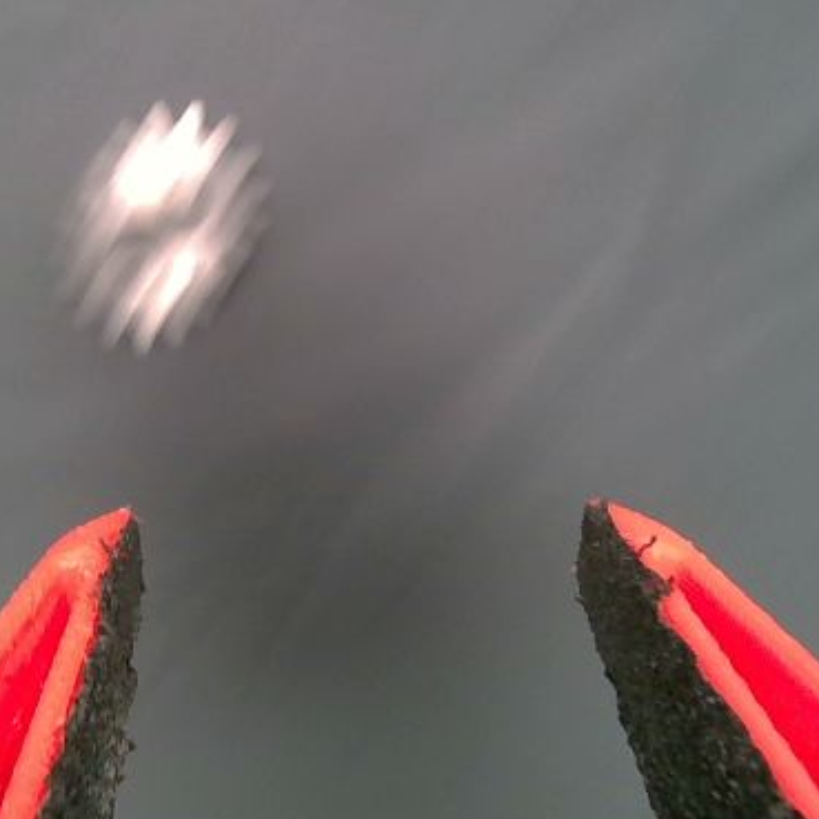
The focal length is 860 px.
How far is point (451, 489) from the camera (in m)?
0.241
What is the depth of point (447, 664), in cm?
25.7
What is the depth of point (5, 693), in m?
0.069
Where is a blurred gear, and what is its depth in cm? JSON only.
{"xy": [167, 220], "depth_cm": 21.5}
